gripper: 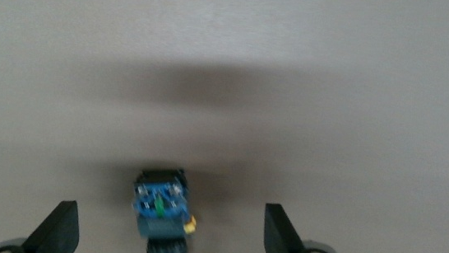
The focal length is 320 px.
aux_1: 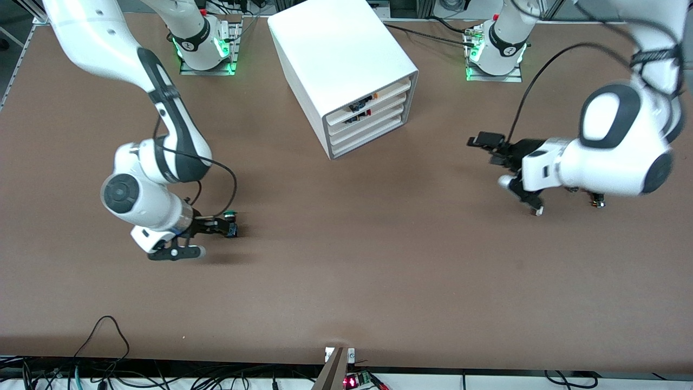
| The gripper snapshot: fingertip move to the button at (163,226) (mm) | left: 10, down: 33, forward: 45 |
